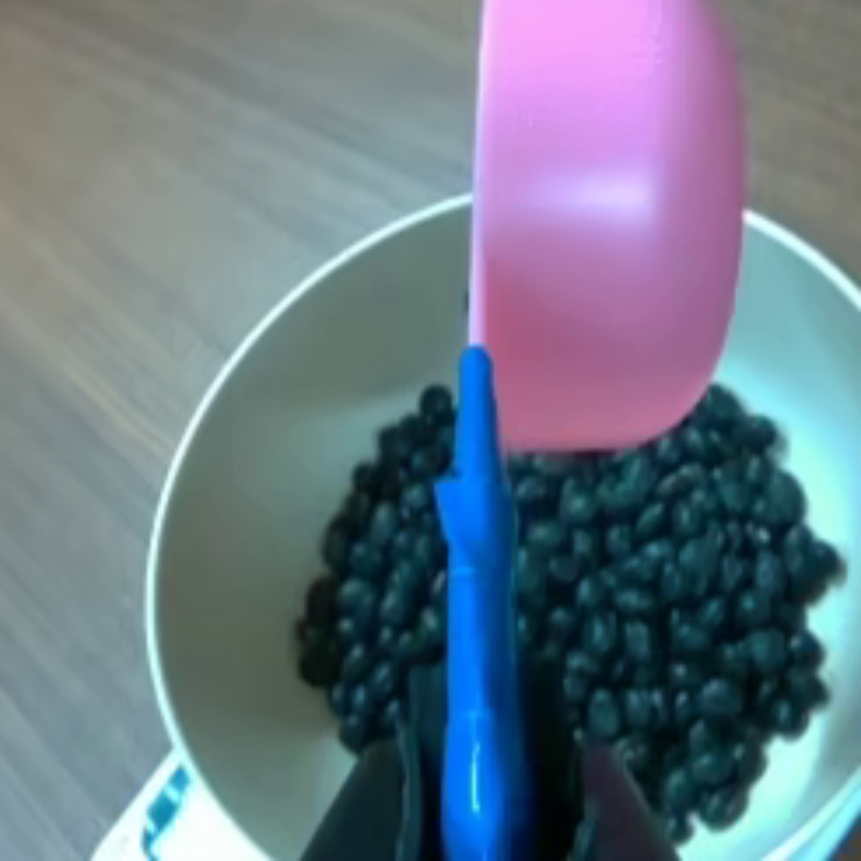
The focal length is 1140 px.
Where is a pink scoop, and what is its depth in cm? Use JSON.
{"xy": [607, 152], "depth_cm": 13.7}
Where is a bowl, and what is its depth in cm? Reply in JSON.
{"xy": [358, 337], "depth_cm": 29.0}
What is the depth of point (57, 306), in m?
0.450
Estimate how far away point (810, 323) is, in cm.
24.7
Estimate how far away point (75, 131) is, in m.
0.502
